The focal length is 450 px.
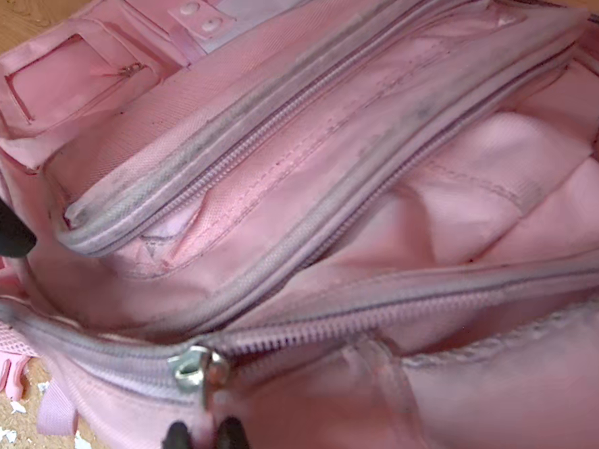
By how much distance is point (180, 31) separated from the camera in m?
0.313

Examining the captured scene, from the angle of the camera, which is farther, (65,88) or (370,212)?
(65,88)

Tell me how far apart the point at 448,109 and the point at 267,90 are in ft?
0.181

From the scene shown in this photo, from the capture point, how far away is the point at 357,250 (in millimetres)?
128

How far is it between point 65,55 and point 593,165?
11.79 inches

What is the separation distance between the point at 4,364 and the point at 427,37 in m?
0.330

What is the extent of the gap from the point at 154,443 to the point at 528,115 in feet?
0.468

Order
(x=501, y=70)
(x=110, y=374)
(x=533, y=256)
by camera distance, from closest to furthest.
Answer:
(x=110, y=374) < (x=533, y=256) < (x=501, y=70)

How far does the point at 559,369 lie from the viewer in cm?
11.6

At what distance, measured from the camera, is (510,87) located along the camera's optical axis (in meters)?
0.158

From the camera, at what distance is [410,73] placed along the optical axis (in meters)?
0.158

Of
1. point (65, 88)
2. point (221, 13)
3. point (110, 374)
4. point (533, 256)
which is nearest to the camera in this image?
point (110, 374)

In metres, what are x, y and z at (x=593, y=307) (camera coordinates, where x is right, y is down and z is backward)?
(0.065, 0.017, -0.124)

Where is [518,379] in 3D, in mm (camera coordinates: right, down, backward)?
(45, 31, -114)

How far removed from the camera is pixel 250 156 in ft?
0.483

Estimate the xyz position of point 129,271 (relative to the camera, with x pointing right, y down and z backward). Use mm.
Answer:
(-57, 14, -145)

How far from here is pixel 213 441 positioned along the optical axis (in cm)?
8.9

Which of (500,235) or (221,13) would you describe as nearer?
(500,235)

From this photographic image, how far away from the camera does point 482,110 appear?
15.2 cm

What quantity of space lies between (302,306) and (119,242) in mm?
67

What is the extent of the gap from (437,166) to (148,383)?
0.325 ft

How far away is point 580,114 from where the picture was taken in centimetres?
16.2

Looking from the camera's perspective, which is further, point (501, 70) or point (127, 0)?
point (127, 0)
